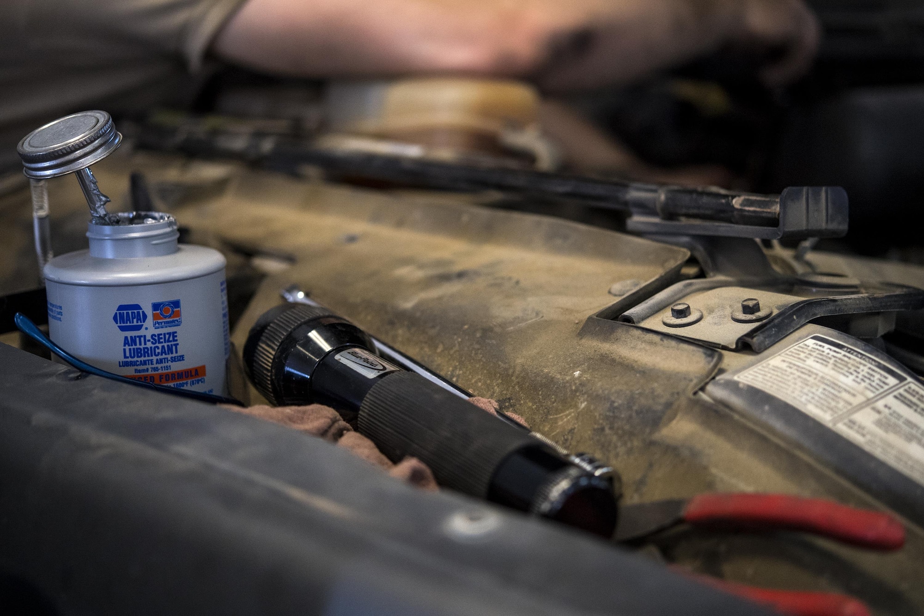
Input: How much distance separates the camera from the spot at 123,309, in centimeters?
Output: That's 50.8 cm.
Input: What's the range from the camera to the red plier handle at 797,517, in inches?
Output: Estimated at 15.9 in.
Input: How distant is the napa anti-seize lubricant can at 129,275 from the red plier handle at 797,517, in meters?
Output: Straight line: 0.306 m.
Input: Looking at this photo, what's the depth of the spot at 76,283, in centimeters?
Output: Close to 50.5 cm.
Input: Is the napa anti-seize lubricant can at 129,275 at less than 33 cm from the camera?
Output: No.
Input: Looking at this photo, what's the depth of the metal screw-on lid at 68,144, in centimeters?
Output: Depth: 50.6 cm.
